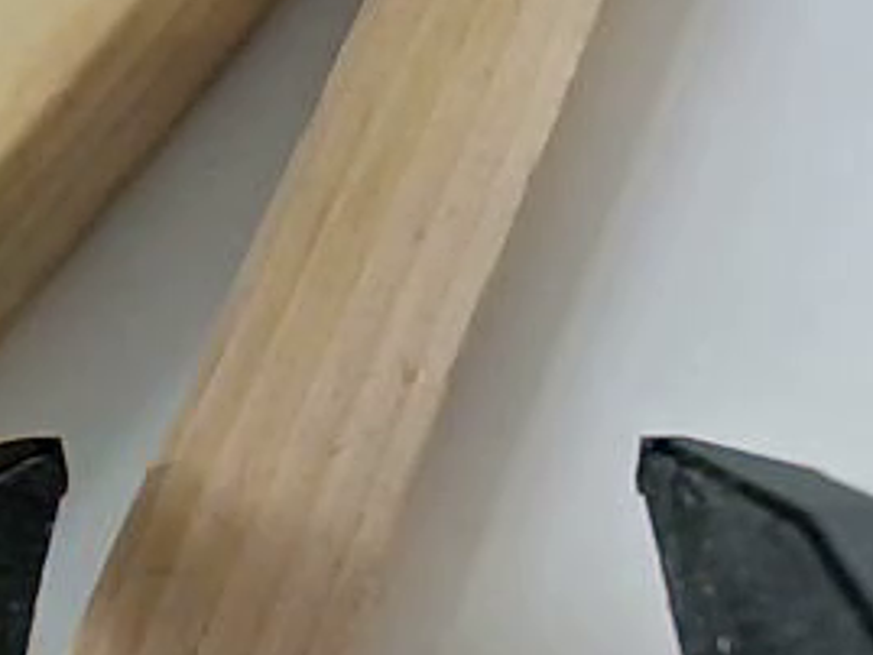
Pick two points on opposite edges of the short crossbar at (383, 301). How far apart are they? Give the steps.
True size ≈ 2.5 cm
Opposite edges: (252, 248), (465, 335)
Apparent size = sqrt((465 - 252)^2 + (335 - 248)^2) = 230 px
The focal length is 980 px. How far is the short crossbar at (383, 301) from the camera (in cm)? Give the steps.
Distance = focal length * true size / apparent size = 980 * 2.5 / 230 = 10.7 cm
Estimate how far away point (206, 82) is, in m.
0.119
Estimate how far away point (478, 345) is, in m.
0.114
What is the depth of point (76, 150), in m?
0.101
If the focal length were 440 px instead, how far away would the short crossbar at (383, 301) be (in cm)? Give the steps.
Distance = focal length * true size / apparent size = 440 * 2.5 / 230 = 4.8 cm
